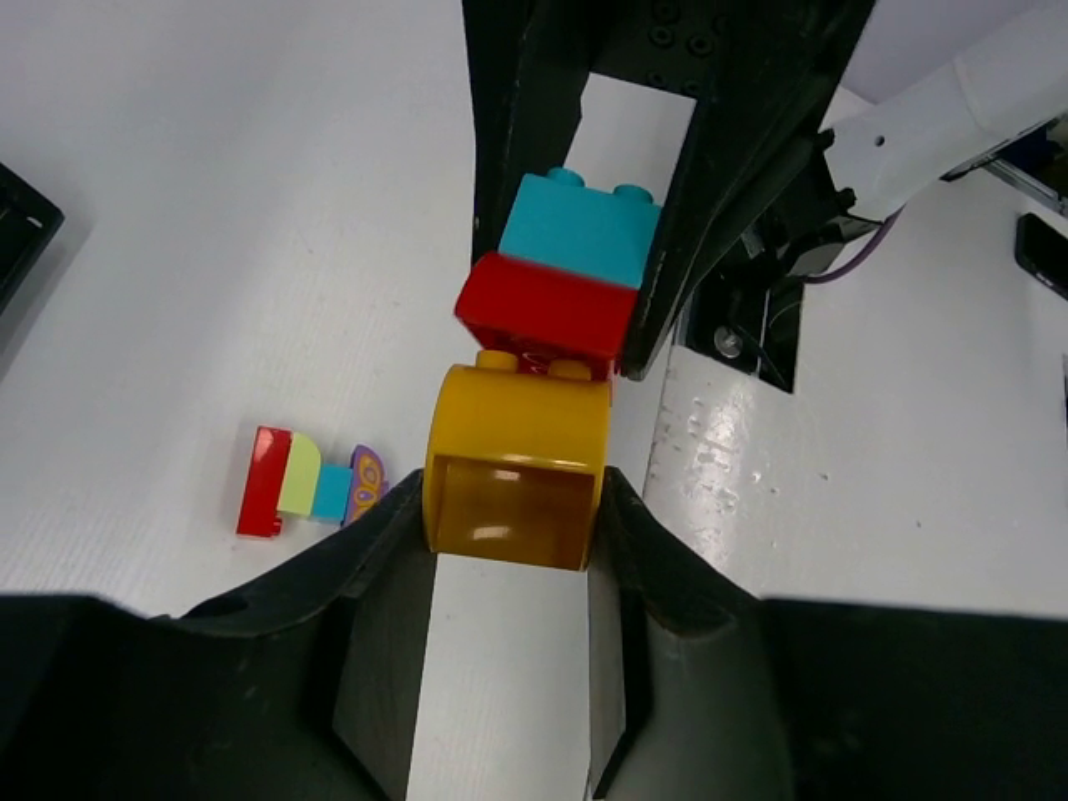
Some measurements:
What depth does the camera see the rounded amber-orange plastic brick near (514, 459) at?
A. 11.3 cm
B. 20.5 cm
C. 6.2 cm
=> A. 11.3 cm
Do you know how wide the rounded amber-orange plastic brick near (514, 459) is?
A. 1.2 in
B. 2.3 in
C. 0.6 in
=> A. 1.2 in
